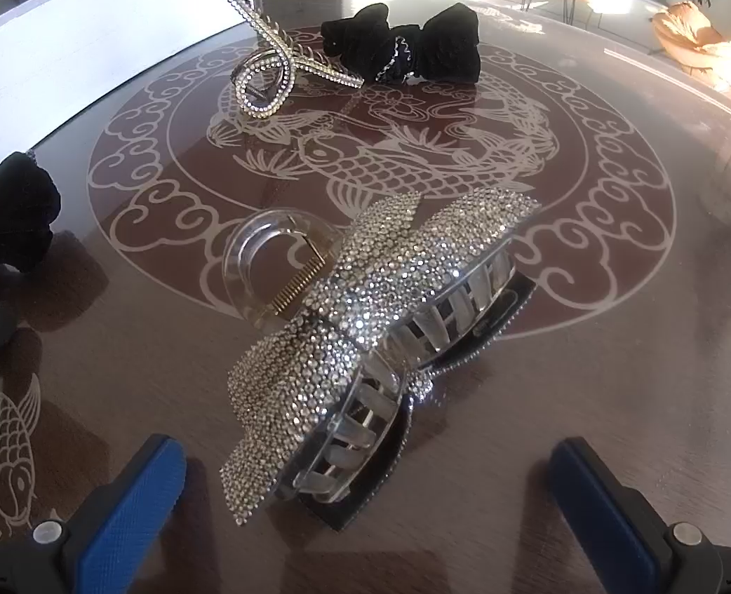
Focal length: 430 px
> depth of the spot at pixel <577, 576>
Report lengths in cm.
8.9 cm.
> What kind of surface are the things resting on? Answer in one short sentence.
They are on a glossy brown tabletop decorated with pale fish and swirl designs.
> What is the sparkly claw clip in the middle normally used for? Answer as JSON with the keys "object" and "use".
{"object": "claw clip", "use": "holding hair in place"}
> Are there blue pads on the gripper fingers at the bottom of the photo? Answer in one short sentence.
Yes, both gripper fingers have blue pads.
